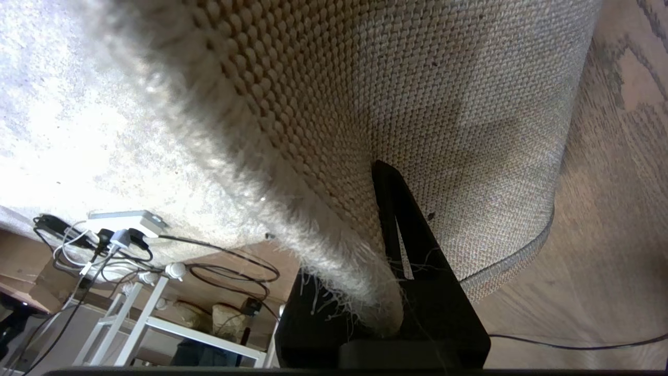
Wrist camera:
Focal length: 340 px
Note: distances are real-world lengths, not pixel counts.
distance between the spot at pixel (145, 227) and the spot at pixel (135, 165):
10.7 in.
the spot at pixel (135, 165) distance from lens:
27.8 in.
viewer distance to the spot at pixel (612, 243):
18.1 in.
Distance (the spot at pixel (582, 119), the spot at pixel (612, 243)):
10.6 in.
the spot at pixel (72, 219) / the spot at pixel (158, 273) distance:
15.8 in.
depth to the spot at pixel (145, 227):
35.9 in.
